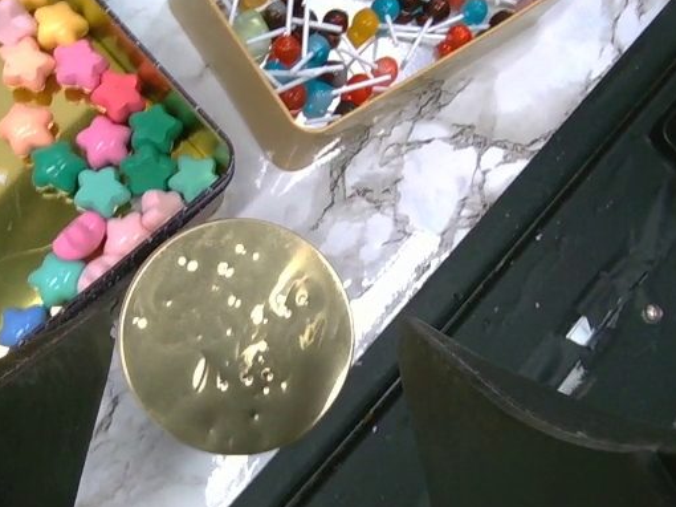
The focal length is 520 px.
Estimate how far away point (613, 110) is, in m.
0.305
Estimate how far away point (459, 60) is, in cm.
25.2
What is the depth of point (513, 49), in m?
0.294
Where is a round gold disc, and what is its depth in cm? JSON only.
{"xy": [236, 336], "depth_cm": 17.8}
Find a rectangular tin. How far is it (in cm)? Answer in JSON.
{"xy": [231, 74], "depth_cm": 24.1}
